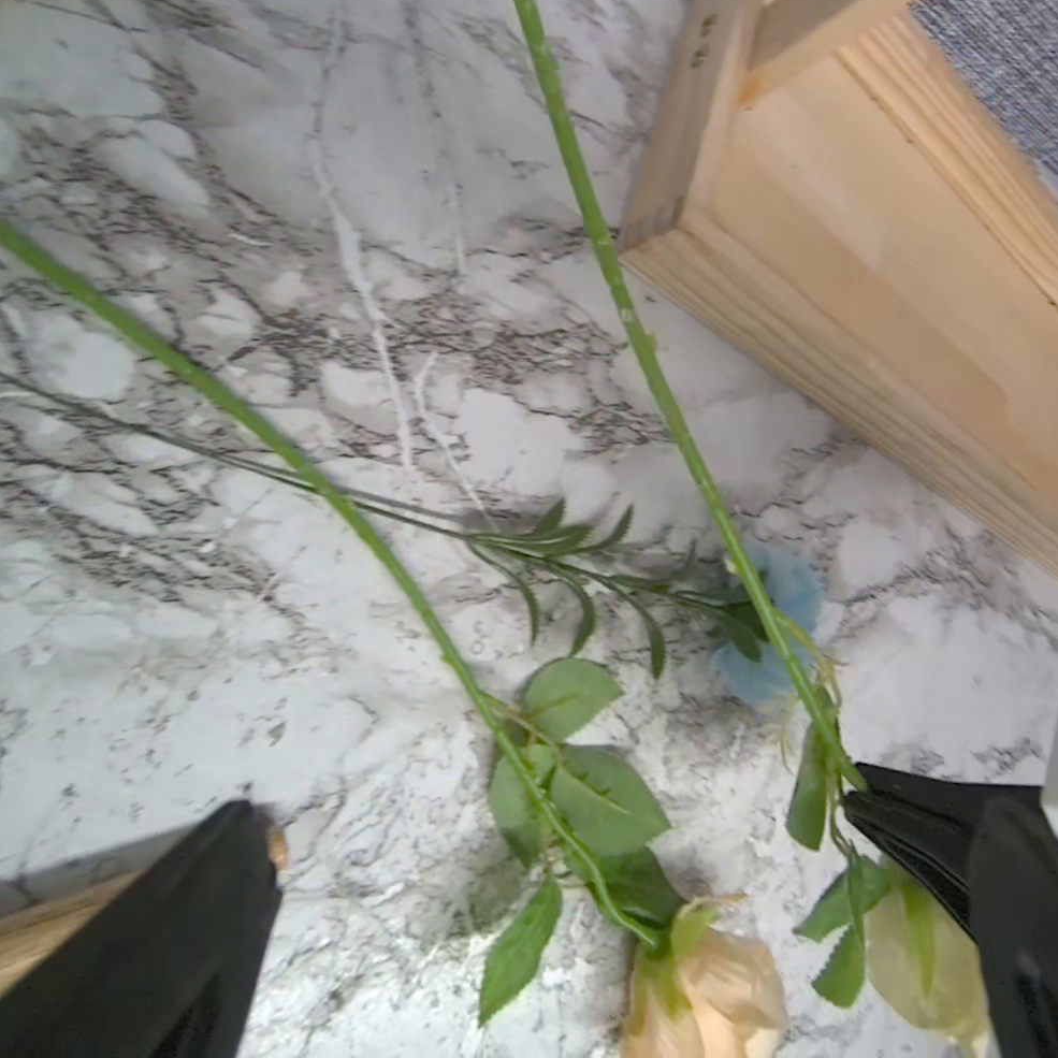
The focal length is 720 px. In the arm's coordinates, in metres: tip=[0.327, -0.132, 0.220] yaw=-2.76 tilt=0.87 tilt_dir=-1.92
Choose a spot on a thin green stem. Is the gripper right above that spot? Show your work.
Thin green stem: at (14, 241)
Spot straight below the gripper: (253, 646)
Gap right in the image: about -0.075 m
Gap up in the image: about 0.120 m
Image right, in the arm's axes = (cos(yaw), sin(yaw)) = (cos(-2.76), sin(-2.76)) = (-0.928, -0.372)
Image up, in the arm's axes = (-sin(yaw), cos(yaw)) = (0.372, -0.928)
Move = gap right * image right + gap up * image up = -0.075 * (-0.928, -0.372) + 0.120 * (0.372, -0.928) = (0.114, -0.083) m
Goal = tip + move = (0.327, -0.132) + (0.114, -0.083) = (0.441, -0.215) m
Length of the move = sqrt(0.114^2 + (-0.083)^2) = 0.141 m
Lined up (within 0.02 m)? 0.141 >= 0.02, so no
